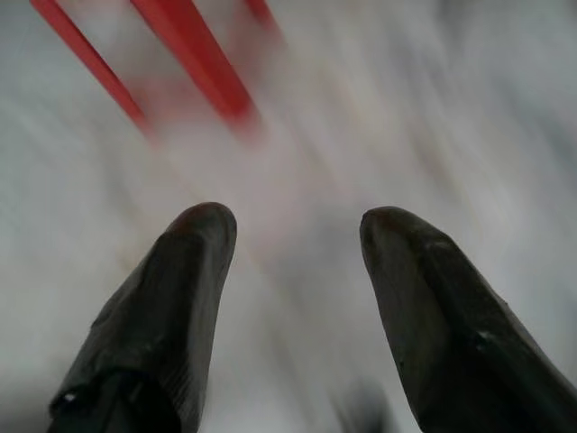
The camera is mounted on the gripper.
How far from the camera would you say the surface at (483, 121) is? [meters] Looks like 0.786 meters.
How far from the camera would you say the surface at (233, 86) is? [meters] Looks like 0.736 meters.
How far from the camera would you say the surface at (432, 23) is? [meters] Looks like 0.878 meters.
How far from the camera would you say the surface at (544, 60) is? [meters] Looks like 0.792 meters.
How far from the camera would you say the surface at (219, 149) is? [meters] Looks like 0.922 meters.
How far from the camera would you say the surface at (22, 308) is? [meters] Looks like 0.927 meters.
